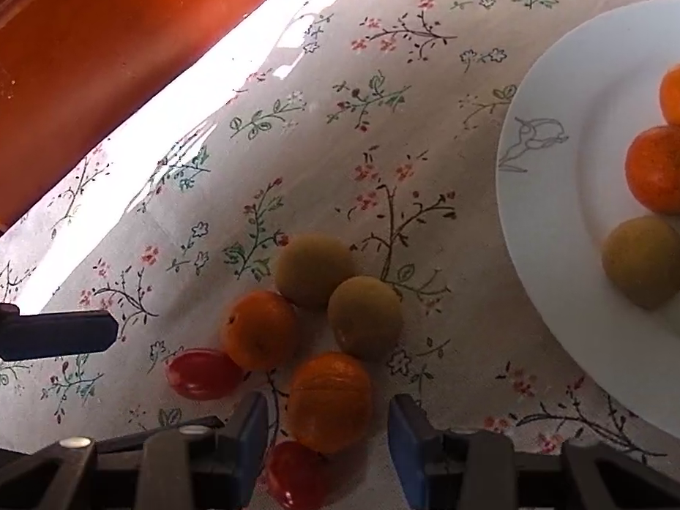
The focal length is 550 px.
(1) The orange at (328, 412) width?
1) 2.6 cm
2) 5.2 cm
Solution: 1)
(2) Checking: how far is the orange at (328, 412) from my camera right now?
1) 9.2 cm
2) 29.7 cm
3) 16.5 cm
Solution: 3)
